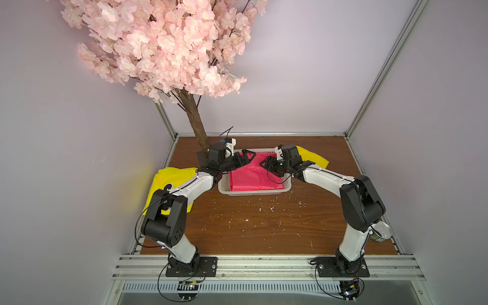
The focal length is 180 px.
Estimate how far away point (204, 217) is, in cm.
89.1
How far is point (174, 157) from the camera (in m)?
1.14
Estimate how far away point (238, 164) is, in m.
0.80
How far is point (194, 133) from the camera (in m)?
0.94
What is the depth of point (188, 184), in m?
0.56
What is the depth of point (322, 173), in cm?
61.7
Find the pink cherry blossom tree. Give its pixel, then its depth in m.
(191, 54), 0.513 m
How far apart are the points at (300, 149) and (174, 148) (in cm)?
80.5
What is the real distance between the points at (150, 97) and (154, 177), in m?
0.48
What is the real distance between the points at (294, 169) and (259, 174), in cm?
24.9
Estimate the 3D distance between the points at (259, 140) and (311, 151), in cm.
34.1
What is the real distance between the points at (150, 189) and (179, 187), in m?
0.55
